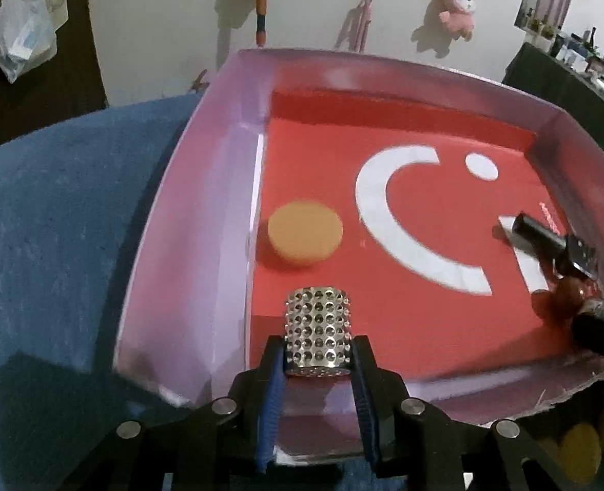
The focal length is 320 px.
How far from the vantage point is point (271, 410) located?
0.082 meters

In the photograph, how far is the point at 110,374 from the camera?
12.1cm

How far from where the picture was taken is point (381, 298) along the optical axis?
155mm

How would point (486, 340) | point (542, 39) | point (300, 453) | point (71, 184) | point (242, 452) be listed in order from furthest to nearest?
point (542, 39)
point (71, 184)
point (486, 340)
point (300, 453)
point (242, 452)

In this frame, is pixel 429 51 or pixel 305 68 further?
pixel 429 51

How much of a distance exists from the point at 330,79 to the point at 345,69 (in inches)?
0.55

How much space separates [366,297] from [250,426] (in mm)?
98

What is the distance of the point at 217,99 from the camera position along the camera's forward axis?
163 mm

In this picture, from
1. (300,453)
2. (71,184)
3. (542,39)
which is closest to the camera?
(300,453)

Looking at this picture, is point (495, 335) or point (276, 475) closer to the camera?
point (276, 475)

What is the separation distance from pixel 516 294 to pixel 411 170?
0.381ft

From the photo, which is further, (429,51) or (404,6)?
(429,51)

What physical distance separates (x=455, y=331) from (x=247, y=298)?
0.352 feet

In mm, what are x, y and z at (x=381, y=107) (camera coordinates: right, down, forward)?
(63, -114, 238)

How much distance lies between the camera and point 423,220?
0.193 meters

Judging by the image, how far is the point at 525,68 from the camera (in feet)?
3.255

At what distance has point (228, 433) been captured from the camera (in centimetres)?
6.9

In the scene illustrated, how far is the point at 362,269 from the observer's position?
6.52 inches

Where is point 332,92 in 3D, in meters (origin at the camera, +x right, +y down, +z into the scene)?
(0.023, -0.121, 0.229)

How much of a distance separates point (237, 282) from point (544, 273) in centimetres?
20.1

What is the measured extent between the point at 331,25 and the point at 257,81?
106.7 centimetres

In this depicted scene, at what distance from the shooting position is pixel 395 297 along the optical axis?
0.512ft

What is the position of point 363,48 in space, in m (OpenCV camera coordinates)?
(0.232, -0.783, 1.062)
